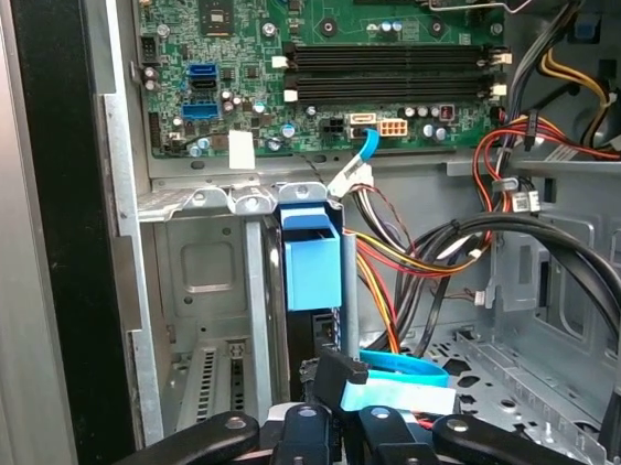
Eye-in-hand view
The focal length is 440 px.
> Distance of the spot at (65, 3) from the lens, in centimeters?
I'd say 12.0 centimeters.
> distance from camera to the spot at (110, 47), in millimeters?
It's roughly 130 millimeters from the lens.
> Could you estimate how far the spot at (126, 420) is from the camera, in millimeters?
143 millimeters, roughly.
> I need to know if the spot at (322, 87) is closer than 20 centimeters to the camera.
no
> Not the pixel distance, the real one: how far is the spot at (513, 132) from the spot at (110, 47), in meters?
Somewhere around 0.249 meters.
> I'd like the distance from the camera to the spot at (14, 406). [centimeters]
The depth is 30.9 centimeters.
